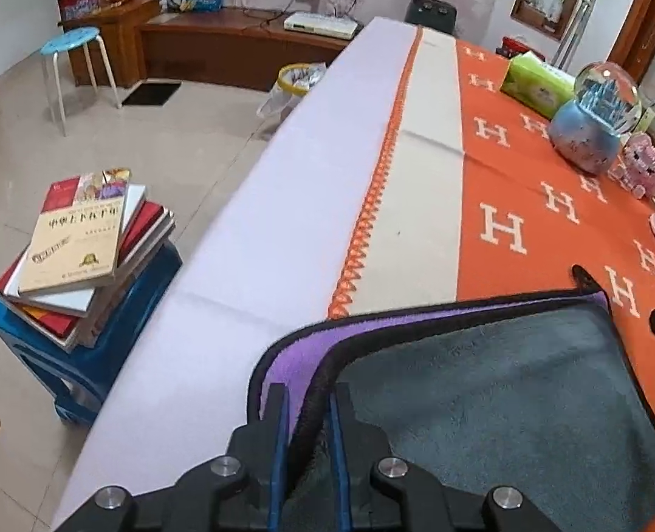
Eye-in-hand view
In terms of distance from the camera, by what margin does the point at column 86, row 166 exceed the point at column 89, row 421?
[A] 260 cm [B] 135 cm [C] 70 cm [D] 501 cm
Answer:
[C] 70 cm
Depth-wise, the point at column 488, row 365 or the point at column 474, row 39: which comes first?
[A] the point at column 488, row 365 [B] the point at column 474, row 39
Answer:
[A] the point at column 488, row 365
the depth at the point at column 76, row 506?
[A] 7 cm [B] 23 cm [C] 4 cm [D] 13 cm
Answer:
[D] 13 cm
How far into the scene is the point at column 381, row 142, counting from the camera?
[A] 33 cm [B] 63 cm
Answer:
[A] 33 cm
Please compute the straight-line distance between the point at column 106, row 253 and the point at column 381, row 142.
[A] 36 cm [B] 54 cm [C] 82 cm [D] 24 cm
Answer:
[A] 36 cm
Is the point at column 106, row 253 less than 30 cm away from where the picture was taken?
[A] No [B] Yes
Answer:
[A] No
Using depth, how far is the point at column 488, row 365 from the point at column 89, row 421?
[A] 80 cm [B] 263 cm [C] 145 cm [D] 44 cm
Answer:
[A] 80 cm
